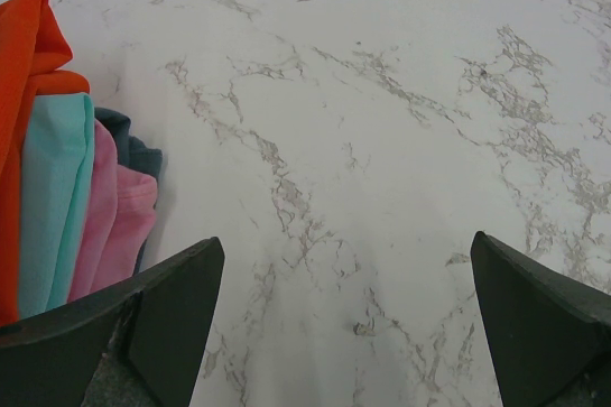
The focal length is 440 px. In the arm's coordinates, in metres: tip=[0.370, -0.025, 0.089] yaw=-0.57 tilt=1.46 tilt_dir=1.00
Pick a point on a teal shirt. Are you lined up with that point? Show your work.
Teal shirt: at (58, 147)
Spot straight below the gripper: (346, 317)
Gap right in the picture ≈ -0.115 m
Gap up in the picture ≈ 0.045 m
Picture right, in the arm's axes = (cos(yaw), sin(yaw)) = (cos(-0.57), sin(-0.57)) = (0.842, -0.540)
Picture up, in the arm's axes = (-sin(yaw), cos(yaw)) = (0.540, 0.842)
Move = gap right · picture right + gap up · picture up = -0.115 · (0.842, -0.540) + 0.045 · (0.540, 0.842) = (-0.073, 0.100) m
Goal = tip + move = (0.370, -0.025) + (-0.073, 0.100) = (0.297, 0.075) m
Length of the move = √((-0.073)² + 0.100²) = 0.124 m
Lined up (within 0.02 m)? 0.124 ≥ 0.02, so no
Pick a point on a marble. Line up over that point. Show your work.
Marble: at (362, 95)
Spot straight below the gripper: (346, 317)
Gap right in the picture ≈ 0.010 m
Gap up in the picture ≈ 0.143 m
Picture right, in the arm's axes = (cos(yaw), sin(yaw)) = (cos(-0.57), sin(-0.57)) = (0.842, -0.540)
Picture up, in the arm's axes = (-sin(yaw), cos(yaw)) = (0.540, 0.842)
Move = gap right · picture right + gap up · picture up = 0.010 · (0.842, -0.540) + 0.143 · (0.540, 0.842) = (0.086, 0.115) m
Goal = tip + move = (0.370, -0.025) + (0.086, 0.115) = (0.456, 0.090) m
Length of the move = √(0.086² + 0.115²) = 0.144 m
Lined up to begin with (within 0.02 m)? 0.144 ≥ 0.02, so no
